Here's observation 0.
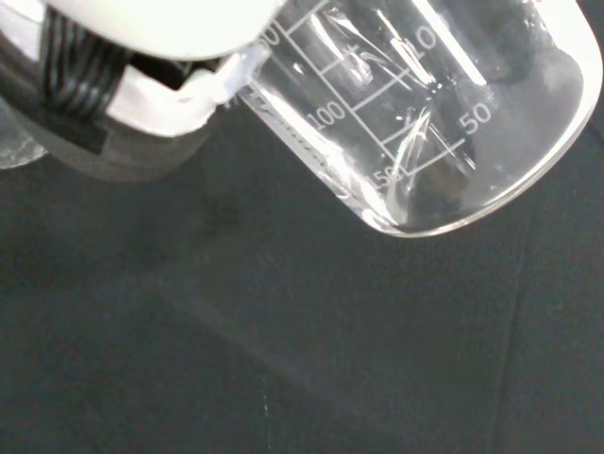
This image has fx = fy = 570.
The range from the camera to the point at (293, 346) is 11 in.
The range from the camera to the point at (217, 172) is 11 in.
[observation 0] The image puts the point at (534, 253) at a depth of 17 in.
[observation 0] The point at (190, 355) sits 10 in from the camera.
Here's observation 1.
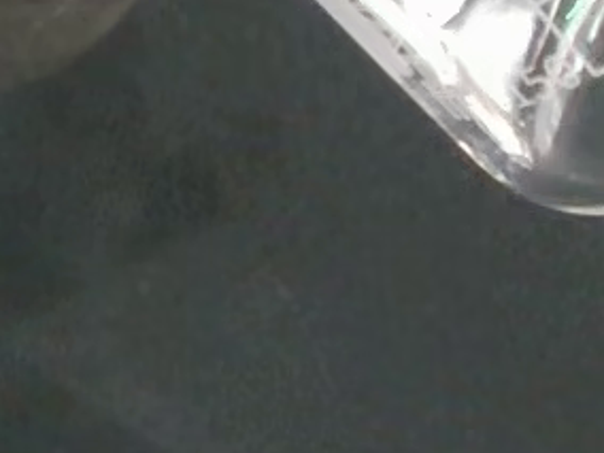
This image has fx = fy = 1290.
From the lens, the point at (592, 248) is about 14 in away.
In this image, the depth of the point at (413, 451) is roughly 12 in.
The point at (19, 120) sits 10 in from the camera.
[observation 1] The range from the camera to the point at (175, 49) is 11 in.
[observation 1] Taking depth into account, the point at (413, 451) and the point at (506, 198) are 3 in apart.
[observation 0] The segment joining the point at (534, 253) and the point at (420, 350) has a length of 6 in.
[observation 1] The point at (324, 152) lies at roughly 12 in from the camera.
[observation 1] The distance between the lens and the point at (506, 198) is 13 in.
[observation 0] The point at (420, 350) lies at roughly 13 in from the camera.
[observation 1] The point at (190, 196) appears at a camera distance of 11 in.
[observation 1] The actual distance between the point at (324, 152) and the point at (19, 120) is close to 3 in.
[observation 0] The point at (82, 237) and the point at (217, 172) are 3 in apart.
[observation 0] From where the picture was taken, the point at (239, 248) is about 11 in away.
